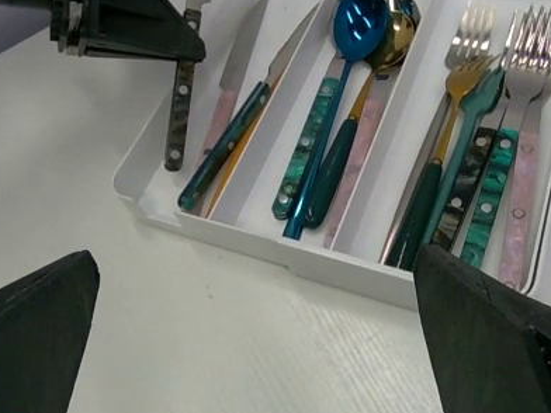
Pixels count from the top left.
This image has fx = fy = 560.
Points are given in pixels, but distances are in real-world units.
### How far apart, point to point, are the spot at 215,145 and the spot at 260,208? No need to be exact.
6 cm

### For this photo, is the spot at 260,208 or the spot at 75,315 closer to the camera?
the spot at 75,315

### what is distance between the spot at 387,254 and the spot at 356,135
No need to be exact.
9 cm

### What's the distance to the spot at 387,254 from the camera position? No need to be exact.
32 cm

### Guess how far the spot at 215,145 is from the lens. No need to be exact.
39 cm

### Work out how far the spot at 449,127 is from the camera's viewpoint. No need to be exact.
35 cm

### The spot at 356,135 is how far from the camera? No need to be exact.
37 cm

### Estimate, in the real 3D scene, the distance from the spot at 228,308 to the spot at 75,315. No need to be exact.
21 cm

